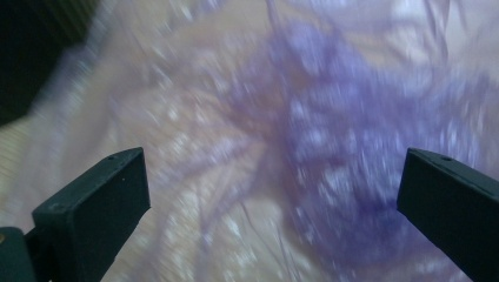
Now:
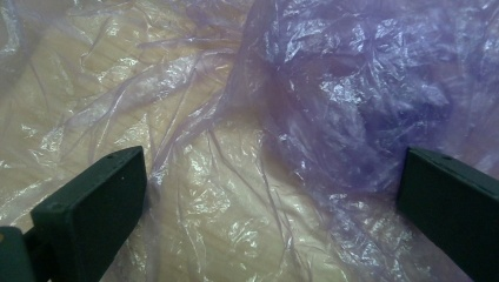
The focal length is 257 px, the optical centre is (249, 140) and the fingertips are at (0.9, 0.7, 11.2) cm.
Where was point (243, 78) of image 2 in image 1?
[269, 159]
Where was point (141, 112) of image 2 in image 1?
[191, 182]
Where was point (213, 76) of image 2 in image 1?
[248, 156]
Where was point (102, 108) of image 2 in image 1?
[164, 177]
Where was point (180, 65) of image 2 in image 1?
[222, 144]
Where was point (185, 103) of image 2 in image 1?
[225, 178]
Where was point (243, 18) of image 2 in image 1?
[271, 105]
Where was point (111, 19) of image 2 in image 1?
[170, 103]
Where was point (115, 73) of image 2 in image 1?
[173, 149]
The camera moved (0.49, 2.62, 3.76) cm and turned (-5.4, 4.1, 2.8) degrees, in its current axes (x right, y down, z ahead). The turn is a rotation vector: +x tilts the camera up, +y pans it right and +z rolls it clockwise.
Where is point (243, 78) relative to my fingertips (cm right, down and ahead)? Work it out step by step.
Match in image 1: (269, 159)
Lens distortion: small
Without the rotation = (269, 159) rotated by (5.4, -4.1, -2.8) degrees = (251, 134)
Parallax in y = 134 - 78 = 56 px
Pixels from centre = 134 - 140 = -6 px
Depth = (focal length × move down - pixels from centre × move ahead) / parallax = (257 × 2.62 - (-6) × 3.76) / 56 = (673.34 - (-22.56)) / 56 = 695.9 / 56 = 12.4 cm
Right of the camera = (x - centre x) × depth / focal length = (243 - 249) × 12.4 / 257 = -0.3 cm
Down from the camera = (y - centre y) × depth / focal length = (78 - 140) × 12.4 / 257 = -3.0 cm
Offset = (right, down, depth) - fingertips = (-0.3, -3.0, 12.4) - (0.9, 0.7, 11.2) = (-1.2, -3.7, 1.2) cm
Between the fingers? no
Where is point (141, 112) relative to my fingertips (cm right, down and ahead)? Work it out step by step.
Match in image 1: (191, 182)
Lens distortion: small
Without the rotation = (191, 182) rotated by (5.4, -4.1, -2.8) degrees = (174, 161)
Parallax in y = 161 - 112 = 49 px
Pixels from centre = 161 - 140 = 21 px
Depth = (focal length × move down - pixels from centre × move ahead) / parallax = (257 × 2.62 - 21 × 3.76) / 49 = (673.34 - 78.96) / 49 = 594.38 / 49 = 12.1 cm
Right of the camera = (x - centre x) × depth / focal length = (141 - 249) × 12.1 / 257 = -5.1 cm
Down from the camera = (y - centre y) × depth / focal length = (112 - 140) × 12.1 / 257 = -1.3 cm
Offset = (right, down, depth) - fingertips = (-5.1, -1.3, 12.1) - (0.9, 0.7, 11.2) = (-6.0, -2.0, 0.9) cm
Between the fingers? no
